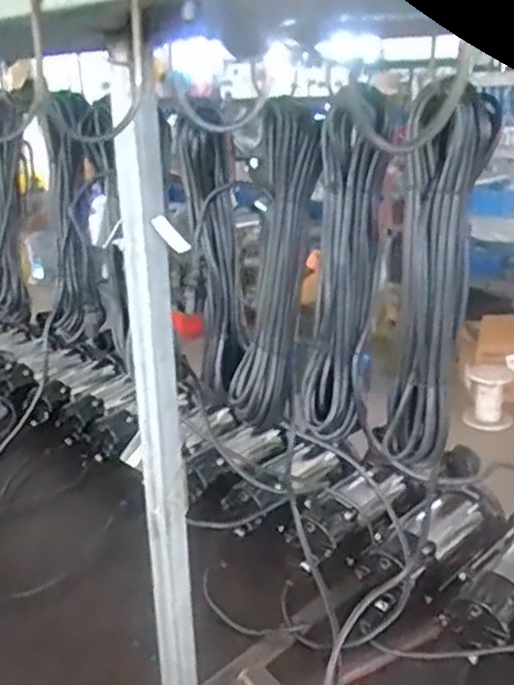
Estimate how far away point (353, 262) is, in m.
0.71
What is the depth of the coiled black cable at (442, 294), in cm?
65.8
